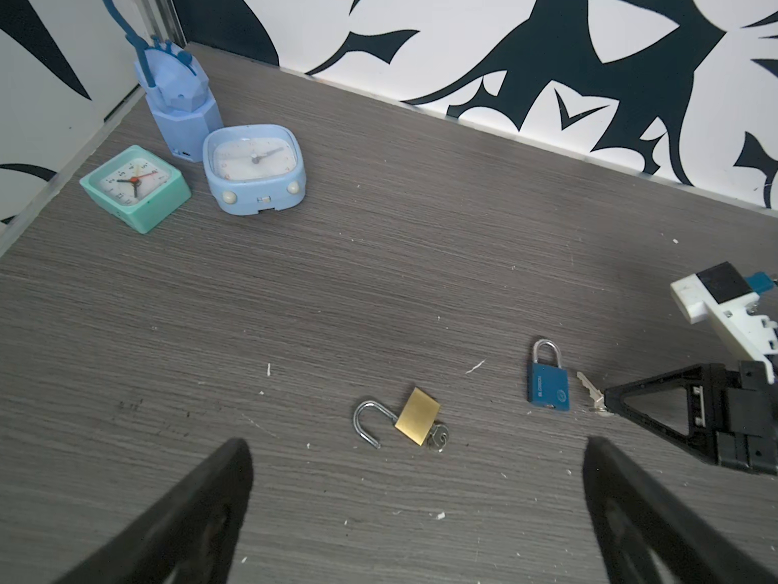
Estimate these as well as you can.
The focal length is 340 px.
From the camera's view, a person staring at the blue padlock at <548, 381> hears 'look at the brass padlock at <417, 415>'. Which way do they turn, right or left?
left
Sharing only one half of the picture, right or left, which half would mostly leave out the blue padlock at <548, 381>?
left
